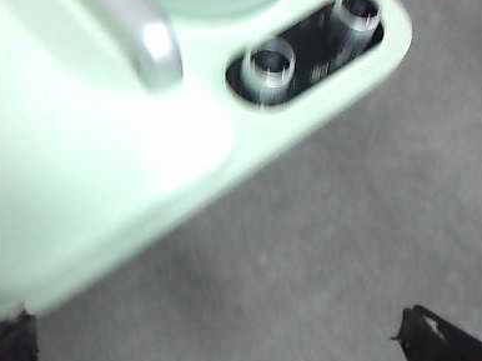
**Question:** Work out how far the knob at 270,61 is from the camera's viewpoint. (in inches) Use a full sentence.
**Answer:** In camera coordinates, the knob at 270,61 has a depth of 14.2 inches.

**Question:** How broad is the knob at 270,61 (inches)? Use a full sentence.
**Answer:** The span of the knob at 270,61 from edge to edge is 1.4 inches.

